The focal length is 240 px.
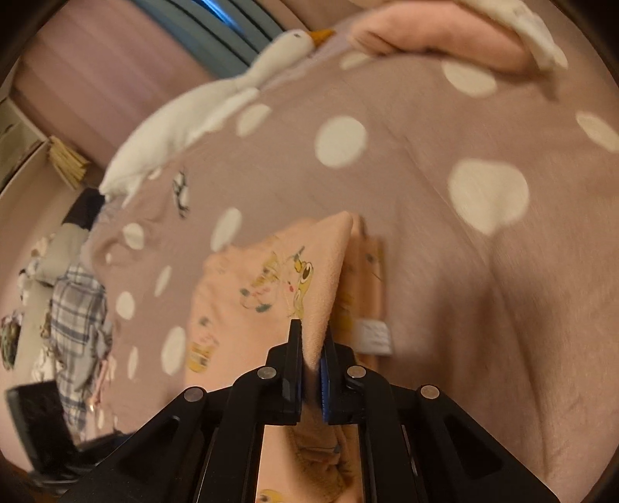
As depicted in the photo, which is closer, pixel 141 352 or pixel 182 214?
pixel 141 352

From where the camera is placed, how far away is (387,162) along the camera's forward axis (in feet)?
0.665

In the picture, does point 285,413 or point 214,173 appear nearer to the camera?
point 285,413

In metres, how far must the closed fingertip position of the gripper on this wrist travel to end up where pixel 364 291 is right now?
0.043

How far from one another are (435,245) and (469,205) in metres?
0.042

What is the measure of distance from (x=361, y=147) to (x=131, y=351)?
0.548 meters

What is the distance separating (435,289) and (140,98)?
1.433 m

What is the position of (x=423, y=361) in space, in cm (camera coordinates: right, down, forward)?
(6.2, 5.3, 11.2)

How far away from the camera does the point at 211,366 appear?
6.54 inches

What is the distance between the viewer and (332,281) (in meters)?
0.119

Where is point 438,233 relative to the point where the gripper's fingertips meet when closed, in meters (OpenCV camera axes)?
(0.086, -0.058, 0.013)

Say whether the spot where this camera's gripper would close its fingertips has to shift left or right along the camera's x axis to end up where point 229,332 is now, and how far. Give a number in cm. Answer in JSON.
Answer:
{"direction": "left", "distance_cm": 6.2}

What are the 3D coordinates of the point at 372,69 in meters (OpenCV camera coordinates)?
(0.081, -0.252, 0.222)

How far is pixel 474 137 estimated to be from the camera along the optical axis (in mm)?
153

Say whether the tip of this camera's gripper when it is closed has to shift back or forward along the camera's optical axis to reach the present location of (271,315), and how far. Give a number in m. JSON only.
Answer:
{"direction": "forward", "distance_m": 0.027}

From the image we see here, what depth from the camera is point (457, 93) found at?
176 mm

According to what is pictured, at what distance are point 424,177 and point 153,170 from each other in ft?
2.012

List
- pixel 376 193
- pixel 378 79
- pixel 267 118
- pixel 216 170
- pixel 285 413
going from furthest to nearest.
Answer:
pixel 216 170
pixel 267 118
pixel 378 79
pixel 376 193
pixel 285 413

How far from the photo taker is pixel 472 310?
10.8 cm

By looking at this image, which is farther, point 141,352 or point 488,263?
point 141,352

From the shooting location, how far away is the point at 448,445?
0.138 ft

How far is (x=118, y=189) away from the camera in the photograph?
0.505 m

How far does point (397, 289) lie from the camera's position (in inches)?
5.63

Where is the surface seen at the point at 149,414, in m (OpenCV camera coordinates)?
(-0.232, 0.216, 0.238)

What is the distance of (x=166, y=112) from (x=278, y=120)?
16.49 inches

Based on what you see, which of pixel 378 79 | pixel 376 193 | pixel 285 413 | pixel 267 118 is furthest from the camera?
pixel 267 118

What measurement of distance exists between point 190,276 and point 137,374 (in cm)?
21.9
